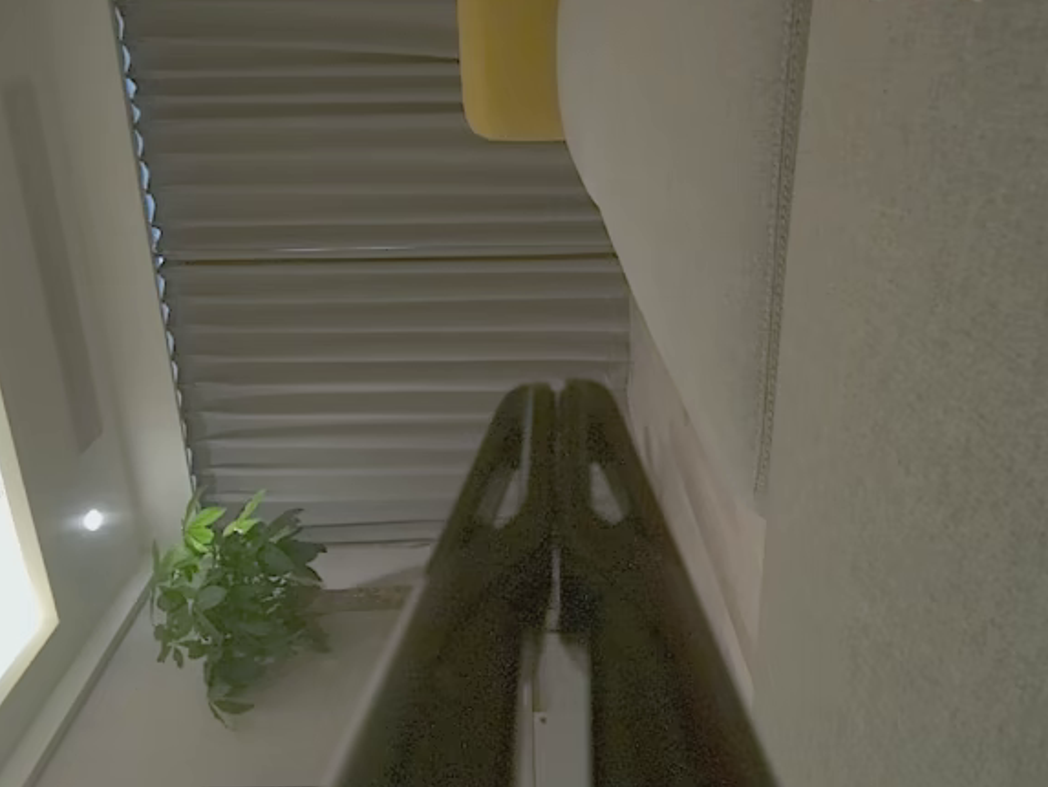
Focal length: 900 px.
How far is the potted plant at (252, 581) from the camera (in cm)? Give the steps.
Physical size ~ 72.5 cm
Endpoints: (161, 652), (306, 540)
Apparent size = sqrt((306 - 161)**2 + (652 - 540)**2) = 183 px
Depth = focal length * physical size / apparent size = 900 * 72.5 / 183 = 356.6 cm
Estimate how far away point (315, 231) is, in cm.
372.6
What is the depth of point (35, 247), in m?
3.464
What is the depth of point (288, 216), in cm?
370.8
